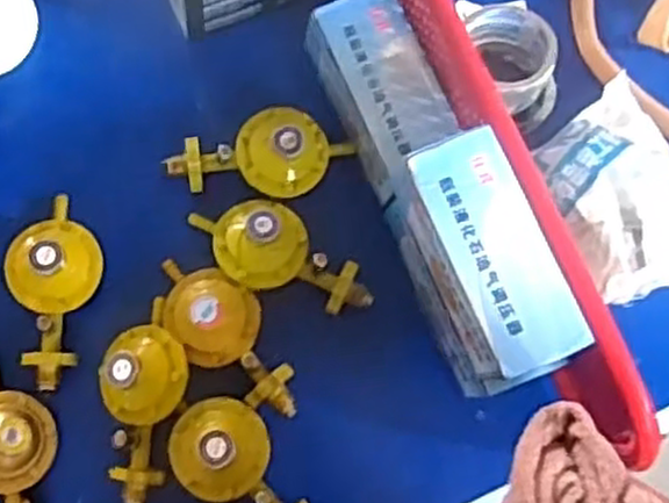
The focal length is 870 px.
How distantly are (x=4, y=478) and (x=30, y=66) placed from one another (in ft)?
1.292

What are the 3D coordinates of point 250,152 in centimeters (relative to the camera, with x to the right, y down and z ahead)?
(-7.8, -9.1, 78.2)

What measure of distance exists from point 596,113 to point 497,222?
0.199 meters

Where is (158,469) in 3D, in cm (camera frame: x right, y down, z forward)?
(-15.3, 18.6, 74.6)

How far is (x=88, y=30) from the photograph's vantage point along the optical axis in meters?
0.848

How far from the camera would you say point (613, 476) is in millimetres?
590

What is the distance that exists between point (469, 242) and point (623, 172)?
178 mm

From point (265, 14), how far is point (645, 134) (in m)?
0.368

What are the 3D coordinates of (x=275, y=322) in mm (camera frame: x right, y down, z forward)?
(-55, 63, 783)

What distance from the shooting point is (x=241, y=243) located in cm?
75.1

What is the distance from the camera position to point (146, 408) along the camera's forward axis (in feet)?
2.396

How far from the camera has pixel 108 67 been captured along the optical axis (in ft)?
2.774

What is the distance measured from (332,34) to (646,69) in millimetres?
318

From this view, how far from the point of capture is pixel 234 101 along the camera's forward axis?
0.827 metres

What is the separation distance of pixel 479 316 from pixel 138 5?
459mm

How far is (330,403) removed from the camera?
31.12 inches

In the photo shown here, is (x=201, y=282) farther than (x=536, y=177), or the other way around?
(x=201, y=282)

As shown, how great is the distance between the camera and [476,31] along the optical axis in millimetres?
802

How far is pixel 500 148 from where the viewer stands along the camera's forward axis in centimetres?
68.9
